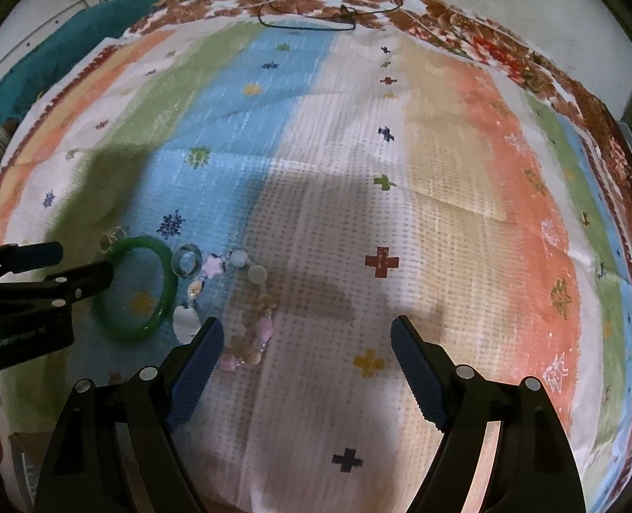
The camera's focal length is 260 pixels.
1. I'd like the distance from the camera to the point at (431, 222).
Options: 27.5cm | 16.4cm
16.4cm
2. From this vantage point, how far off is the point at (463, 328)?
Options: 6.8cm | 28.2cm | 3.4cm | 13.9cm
13.9cm
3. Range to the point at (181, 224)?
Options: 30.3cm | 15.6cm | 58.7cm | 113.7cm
15.6cm
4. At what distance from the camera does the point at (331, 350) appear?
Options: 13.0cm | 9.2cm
13.0cm
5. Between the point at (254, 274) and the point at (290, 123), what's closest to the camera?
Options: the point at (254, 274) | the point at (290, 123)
the point at (254, 274)
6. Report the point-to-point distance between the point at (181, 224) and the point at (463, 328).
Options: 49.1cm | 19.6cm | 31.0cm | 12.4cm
19.6cm
